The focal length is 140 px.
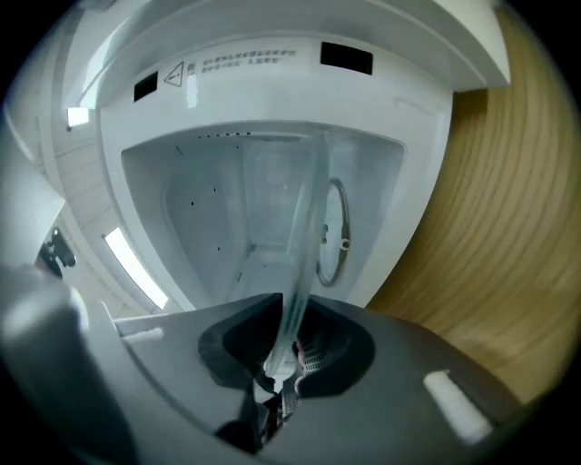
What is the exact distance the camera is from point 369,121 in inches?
1.66

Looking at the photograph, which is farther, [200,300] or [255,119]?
[200,300]

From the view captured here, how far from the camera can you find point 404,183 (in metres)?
0.06

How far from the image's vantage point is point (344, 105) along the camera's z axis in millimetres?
40

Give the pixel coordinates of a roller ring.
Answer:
(334, 232)

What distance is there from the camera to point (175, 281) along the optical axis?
0.12 meters

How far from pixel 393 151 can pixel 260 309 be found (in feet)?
0.39

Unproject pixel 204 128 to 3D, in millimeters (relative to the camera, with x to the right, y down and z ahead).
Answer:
(-52, -61, 64)

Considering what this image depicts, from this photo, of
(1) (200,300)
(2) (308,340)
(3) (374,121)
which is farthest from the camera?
(1) (200,300)

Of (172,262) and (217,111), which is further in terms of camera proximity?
(172,262)

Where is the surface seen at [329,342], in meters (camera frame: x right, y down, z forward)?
(0.024, 0.071, 0.069)

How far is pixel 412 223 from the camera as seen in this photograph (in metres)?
0.07

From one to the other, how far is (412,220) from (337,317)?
0.07 meters

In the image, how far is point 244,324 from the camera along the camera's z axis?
64 millimetres

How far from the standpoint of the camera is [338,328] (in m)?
0.06

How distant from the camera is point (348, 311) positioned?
73 mm

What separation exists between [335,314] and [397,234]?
61 mm
